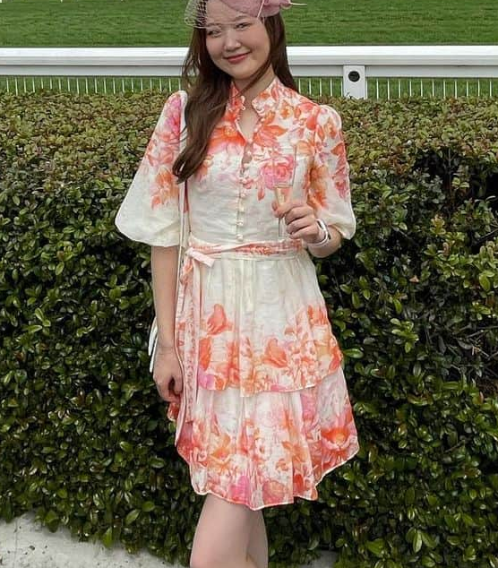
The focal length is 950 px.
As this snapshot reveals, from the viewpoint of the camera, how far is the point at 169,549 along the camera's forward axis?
3.39 m

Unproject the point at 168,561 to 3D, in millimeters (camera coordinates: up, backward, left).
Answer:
(-994, -3414, 288)

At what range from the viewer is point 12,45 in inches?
881

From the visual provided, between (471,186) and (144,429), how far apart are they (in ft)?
4.62

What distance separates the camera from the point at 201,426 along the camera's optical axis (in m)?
2.44

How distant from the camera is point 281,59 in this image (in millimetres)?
2423

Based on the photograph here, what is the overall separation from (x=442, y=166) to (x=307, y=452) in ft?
4.58

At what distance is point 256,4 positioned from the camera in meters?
2.31

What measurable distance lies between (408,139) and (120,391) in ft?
4.70

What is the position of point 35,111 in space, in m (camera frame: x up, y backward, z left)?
(0.92, -5.05, 1.14)

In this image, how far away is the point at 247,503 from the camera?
2.36m

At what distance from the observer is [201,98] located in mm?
2389

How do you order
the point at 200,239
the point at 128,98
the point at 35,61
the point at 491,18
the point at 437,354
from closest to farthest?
the point at 200,239 < the point at 437,354 < the point at 128,98 < the point at 35,61 < the point at 491,18

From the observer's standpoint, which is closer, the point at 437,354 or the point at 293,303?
the point at 293,303

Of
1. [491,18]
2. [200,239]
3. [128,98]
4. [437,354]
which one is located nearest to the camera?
[200,239]

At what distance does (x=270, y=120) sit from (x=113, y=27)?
25.5 meters

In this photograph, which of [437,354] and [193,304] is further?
[437,354]

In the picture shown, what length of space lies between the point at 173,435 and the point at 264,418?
946mm

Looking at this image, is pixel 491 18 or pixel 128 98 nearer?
pixel 128 98

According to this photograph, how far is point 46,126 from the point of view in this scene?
173 inches

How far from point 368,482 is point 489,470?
1.27 ft

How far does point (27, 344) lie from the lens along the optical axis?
10.7 feet

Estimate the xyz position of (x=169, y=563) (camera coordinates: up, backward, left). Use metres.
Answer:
(-1.00, -3.41, 0.29)
